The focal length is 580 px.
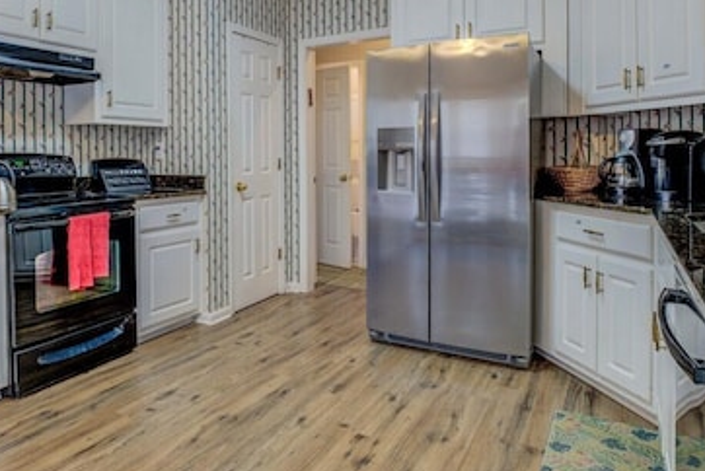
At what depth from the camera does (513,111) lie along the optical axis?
312 centimetres

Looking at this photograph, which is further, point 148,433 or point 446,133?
point 446,133

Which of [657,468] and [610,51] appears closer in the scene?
[657,468]

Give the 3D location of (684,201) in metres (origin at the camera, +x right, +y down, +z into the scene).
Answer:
(1.52, -0.16, 2.89)

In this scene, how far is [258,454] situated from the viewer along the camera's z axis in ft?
7.37

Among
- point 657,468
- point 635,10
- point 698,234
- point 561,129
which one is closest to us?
point 698,234

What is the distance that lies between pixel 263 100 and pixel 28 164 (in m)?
1.98

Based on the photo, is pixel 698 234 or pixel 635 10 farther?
pixel 635 10

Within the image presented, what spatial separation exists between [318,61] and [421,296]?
3621mm

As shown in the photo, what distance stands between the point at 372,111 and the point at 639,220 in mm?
1552

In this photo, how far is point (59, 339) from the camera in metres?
2.79

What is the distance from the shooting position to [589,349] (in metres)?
2.95

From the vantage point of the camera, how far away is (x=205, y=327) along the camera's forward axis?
386cm

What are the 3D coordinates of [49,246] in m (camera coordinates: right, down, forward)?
(-1.50, 0.05, 2.71)

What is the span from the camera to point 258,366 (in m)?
3.17

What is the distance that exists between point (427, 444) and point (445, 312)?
1.09m

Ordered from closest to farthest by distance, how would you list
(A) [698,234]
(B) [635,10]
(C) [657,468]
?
(A) [698,234] < (C) [657,468] < (B) [635,10]

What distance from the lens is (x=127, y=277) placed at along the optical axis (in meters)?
3.25

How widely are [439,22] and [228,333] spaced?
95.2 inches

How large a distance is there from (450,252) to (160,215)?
1.76 m

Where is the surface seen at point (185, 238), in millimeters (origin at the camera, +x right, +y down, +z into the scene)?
(-1109, 18, 3733)

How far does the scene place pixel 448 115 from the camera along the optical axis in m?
3.25

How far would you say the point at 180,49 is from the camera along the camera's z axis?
3.96 metres
